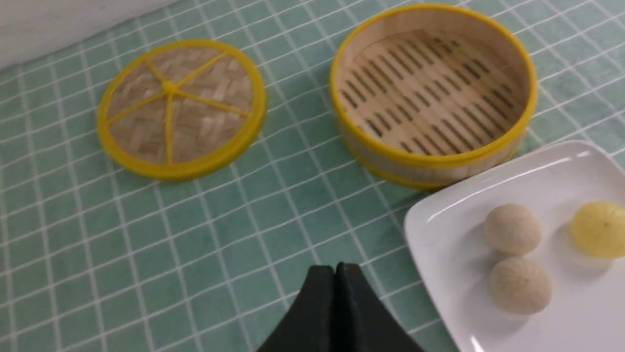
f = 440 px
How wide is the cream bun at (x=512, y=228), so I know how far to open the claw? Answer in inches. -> roughly 2.0 in
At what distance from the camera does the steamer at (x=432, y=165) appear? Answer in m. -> roughly 0.444 m
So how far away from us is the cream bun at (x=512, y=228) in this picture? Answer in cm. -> roughly 41.9 cm
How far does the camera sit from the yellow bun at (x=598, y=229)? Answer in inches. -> roughly 15.8 in
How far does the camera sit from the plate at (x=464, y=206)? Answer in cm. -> roughly 46.7 cm
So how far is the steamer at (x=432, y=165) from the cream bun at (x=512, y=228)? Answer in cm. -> roughly 9.5 cm
